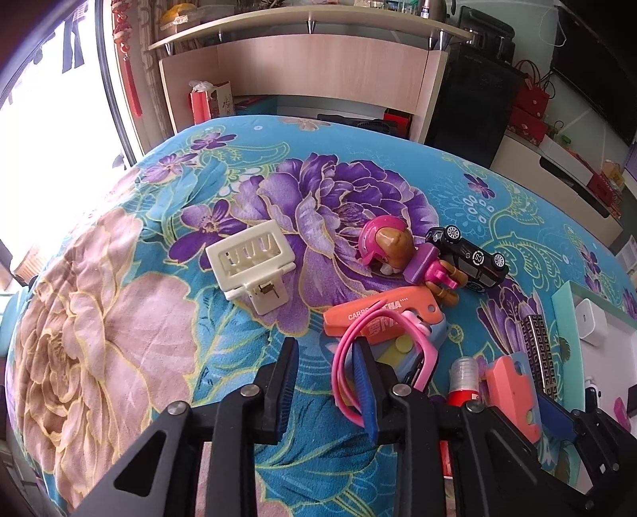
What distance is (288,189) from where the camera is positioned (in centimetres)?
21.7

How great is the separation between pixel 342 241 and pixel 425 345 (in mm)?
106

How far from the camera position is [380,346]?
129 millimetres

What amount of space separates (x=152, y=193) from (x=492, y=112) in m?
1.270

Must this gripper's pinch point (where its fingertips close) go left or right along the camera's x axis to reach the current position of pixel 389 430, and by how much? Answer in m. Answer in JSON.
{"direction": "right", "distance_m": 0.020}

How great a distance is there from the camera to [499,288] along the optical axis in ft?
0.570

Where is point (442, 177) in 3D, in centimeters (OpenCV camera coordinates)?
(14.2, -12.3, 25.0)

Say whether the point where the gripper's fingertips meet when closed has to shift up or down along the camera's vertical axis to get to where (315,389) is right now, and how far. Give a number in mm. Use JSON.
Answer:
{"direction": "down", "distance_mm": 25}

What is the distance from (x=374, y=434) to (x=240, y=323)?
0.107 meters

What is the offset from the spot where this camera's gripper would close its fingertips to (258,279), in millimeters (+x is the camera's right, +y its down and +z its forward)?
(-37, -35, 6)

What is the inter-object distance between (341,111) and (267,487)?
5.343ft

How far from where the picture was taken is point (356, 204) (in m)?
0.214

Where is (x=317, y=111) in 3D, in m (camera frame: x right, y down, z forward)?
(-0.033, -1.073, 1.287)

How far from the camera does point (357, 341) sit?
4.38 inches

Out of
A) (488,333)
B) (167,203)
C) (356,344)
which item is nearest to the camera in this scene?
(356,344)

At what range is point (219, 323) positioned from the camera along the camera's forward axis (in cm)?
14.2

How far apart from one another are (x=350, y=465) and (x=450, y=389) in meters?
0.073

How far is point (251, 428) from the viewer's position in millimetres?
66

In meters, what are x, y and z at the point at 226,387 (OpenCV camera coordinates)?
(-0.054, 0.060, 0.120)

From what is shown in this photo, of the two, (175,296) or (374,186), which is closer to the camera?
(175,296)

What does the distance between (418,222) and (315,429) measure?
18.6cm

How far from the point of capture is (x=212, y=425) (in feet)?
0.207

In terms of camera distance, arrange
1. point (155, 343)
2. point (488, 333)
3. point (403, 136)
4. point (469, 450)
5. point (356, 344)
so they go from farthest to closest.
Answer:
point (403, 136)
point (488, 333)
point (155, 343)
point (356, 344)
point (469, 450)

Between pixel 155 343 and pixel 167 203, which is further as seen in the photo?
pixel 167 203

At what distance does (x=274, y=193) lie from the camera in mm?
213

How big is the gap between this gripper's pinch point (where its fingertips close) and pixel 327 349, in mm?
11

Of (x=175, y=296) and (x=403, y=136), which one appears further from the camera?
(x=403, y=136)
